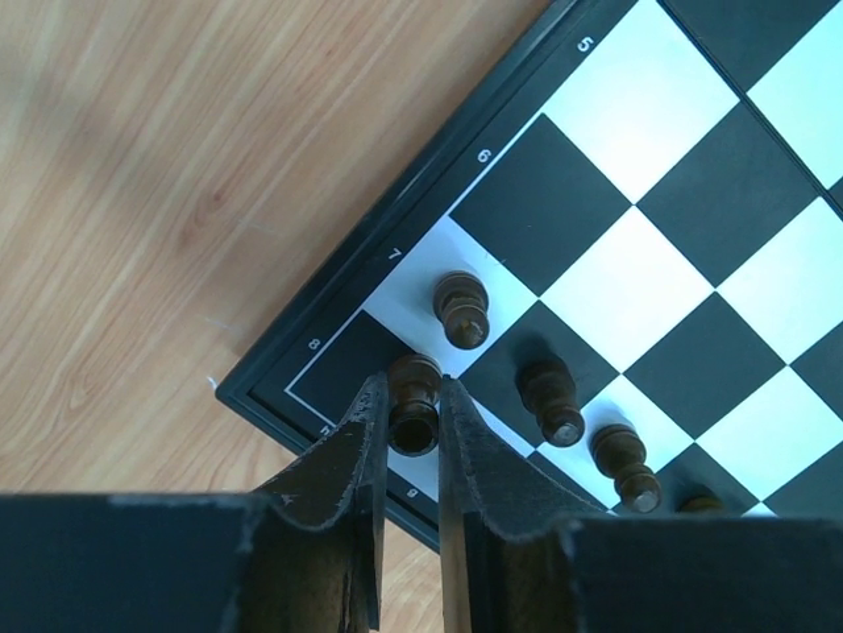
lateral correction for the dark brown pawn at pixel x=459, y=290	Right
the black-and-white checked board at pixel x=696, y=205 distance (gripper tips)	3.5 in
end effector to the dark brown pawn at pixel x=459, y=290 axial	0.8 in
